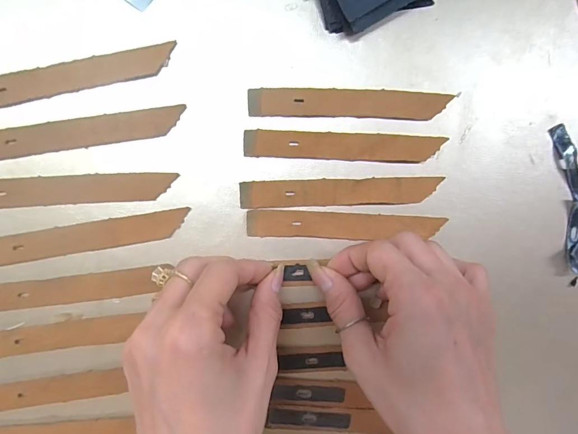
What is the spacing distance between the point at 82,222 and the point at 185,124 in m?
0.084

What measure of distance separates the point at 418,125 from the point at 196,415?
0.204 metres

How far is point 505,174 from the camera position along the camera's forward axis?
24.9 centimetres

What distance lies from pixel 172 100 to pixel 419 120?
153 mm

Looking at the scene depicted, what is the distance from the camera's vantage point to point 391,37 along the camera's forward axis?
0.772ft

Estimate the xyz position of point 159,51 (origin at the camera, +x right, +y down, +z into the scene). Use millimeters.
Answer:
(-76, -97, 220)

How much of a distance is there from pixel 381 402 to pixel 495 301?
0.409 feet

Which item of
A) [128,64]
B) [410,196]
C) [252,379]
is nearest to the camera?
[252,379]

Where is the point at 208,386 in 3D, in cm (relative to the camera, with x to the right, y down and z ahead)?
(-3.5, 7.4, 16.4)

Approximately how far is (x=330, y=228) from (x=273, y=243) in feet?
0.122

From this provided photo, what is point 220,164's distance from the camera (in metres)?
0.230

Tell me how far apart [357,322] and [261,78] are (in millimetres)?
153

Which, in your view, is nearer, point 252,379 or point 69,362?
point 252,379

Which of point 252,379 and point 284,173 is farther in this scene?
point 284,173

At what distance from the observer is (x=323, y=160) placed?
0.234m

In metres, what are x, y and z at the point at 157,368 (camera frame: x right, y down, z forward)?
(-0.058, 0.067, 0.165)

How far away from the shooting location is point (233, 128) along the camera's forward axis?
0.229 metres

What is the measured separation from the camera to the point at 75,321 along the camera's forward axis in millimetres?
227

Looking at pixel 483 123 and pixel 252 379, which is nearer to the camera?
pixel 252 379

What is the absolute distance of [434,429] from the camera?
6.63 inches

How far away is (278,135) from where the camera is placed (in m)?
0.230

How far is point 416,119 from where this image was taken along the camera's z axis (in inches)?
9.41

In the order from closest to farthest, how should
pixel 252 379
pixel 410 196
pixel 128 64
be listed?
1. pixel 252 379
2. pixel 128 64
3. pixel 410 196
